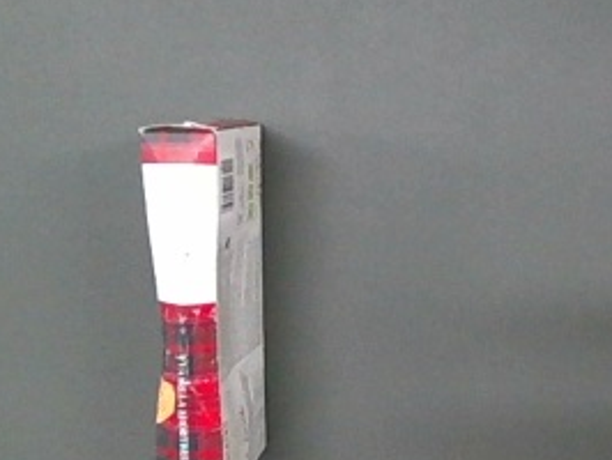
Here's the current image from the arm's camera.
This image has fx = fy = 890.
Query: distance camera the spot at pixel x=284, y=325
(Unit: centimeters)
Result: About 55.1 cm
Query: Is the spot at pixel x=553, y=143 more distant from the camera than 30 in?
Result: No
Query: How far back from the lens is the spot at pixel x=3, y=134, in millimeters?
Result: About 561 mm
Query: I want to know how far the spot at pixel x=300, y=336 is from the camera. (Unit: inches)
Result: About 21.7 in
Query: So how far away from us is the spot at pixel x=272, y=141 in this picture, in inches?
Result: About 21.1 in
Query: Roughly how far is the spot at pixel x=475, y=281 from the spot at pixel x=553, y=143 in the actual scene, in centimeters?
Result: About 9.4 cm
